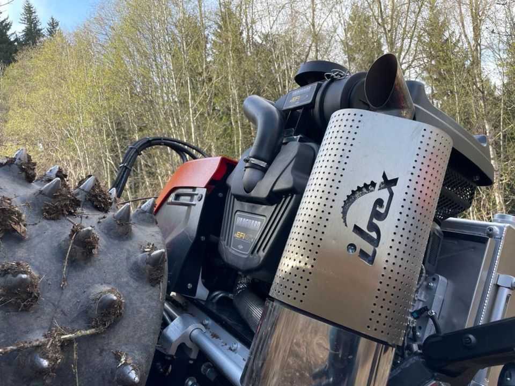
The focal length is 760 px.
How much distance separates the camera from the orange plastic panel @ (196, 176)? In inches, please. 65.1
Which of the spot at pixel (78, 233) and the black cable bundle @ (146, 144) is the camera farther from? black cable bundle @ (146, 144)
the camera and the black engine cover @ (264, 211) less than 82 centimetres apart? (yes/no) No
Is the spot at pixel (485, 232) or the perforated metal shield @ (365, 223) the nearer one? perforated metal shield @ (365, 223)
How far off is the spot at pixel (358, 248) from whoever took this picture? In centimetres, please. 106.1
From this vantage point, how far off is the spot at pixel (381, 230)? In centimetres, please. 106.7
